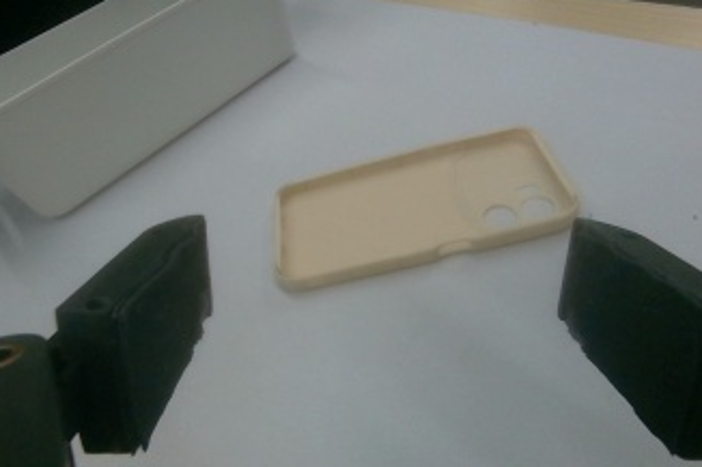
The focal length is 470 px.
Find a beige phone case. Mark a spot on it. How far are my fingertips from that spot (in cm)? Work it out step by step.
Where the fingertips would meet: pixel (378, 236), depth ≈ 11.2 cm
Beige phone case: pixel (476, 192), depth ≈ 27.6 cm
Forward = object depth - fingertip depth = 27.6 - 11.2 = 16.4 cm
Right of the fingertips ≈ 7.1 cm
Down from the fingertips ≈ -1.6 cm
Straight-line distance = √(forward² + right² + down²) = √(16.4² + 7.1² + (-1.6)²) = 17.9 cm
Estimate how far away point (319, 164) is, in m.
0.33
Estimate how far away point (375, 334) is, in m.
0.23
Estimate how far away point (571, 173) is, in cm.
27.2
